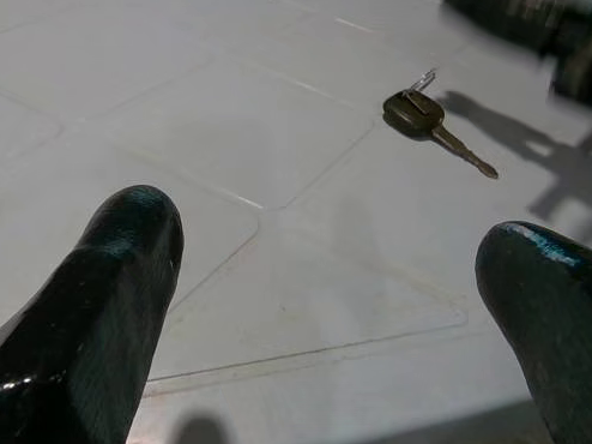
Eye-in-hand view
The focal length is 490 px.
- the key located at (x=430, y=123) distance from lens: 28.0 cm
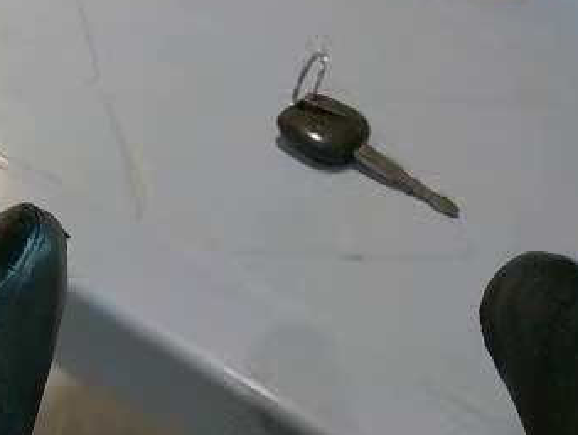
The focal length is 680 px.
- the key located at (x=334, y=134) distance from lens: 27.2 cm
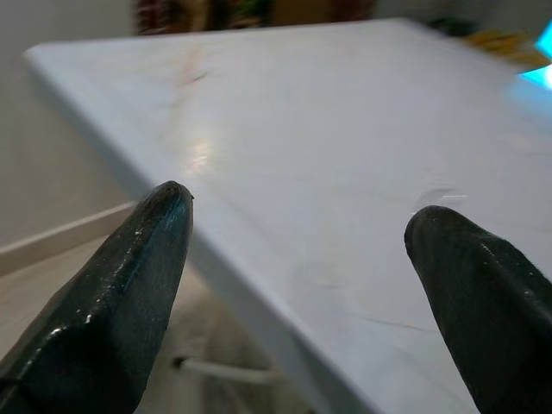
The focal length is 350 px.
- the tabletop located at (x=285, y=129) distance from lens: 29.2 cm
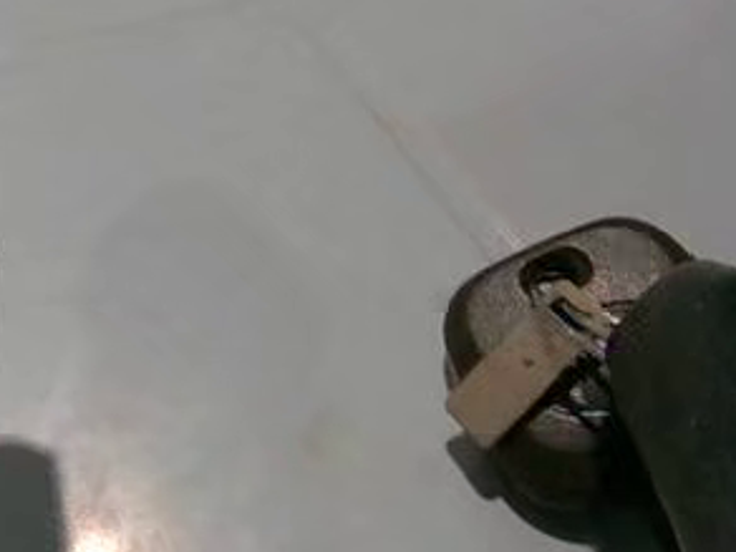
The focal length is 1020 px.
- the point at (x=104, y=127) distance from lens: 14.9 cm
